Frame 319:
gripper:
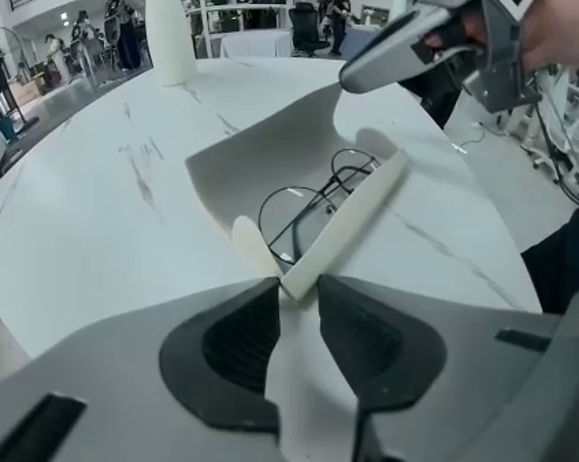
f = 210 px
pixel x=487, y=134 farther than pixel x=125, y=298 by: 1578 mm
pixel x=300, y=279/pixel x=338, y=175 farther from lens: pixel x=338, y=175
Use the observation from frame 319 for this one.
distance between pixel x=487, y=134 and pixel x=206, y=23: 3775 mm
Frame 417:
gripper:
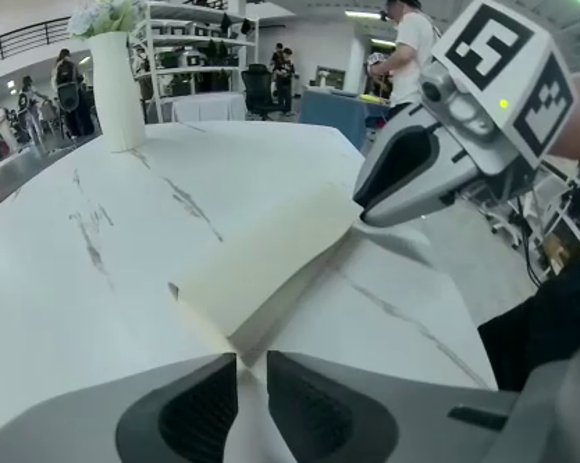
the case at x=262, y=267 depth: 147 mm
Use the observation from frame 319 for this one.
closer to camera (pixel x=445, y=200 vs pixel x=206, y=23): pixel x=445, y=200
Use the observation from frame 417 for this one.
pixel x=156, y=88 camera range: 1998 mm
